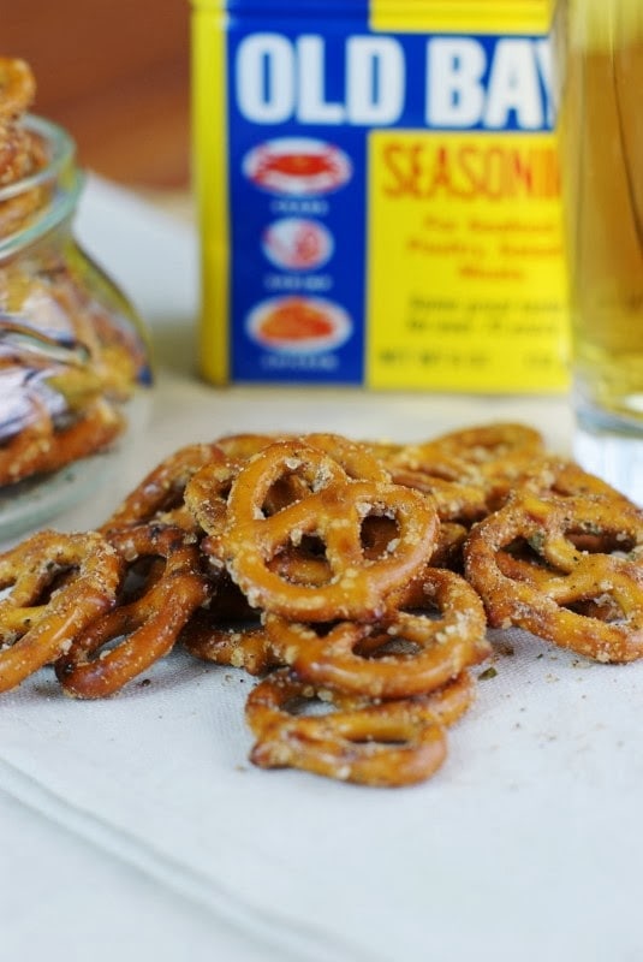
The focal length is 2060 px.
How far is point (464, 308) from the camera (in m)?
0.594
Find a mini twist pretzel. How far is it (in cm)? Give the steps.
Location: (353, 732)
Edge pixels: (250, 728), (445, 737)
Span in pixels = √((445 − 250)² + (737 − 728)²) = 195 px
Real span ≈ 4.0 cm
Distance from the camera = focal length × real span ÷ span in pixels = 2060 × 4.0 ÷ 195 = 42.3 cm
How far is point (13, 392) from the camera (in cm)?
49.8
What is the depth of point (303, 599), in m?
0.430
